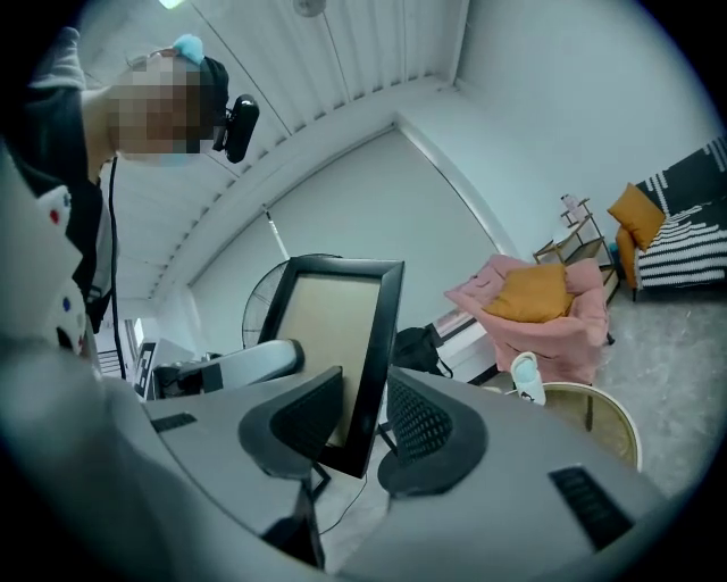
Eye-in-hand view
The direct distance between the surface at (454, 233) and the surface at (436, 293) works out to 0.56 m.
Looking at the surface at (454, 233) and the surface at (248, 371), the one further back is the surface at (454, 233).
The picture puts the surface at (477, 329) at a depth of 1.26 m.
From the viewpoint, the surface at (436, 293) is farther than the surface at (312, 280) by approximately 1.25 m.
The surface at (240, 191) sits 1.48 m from the camera.
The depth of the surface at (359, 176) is 1.56 m.
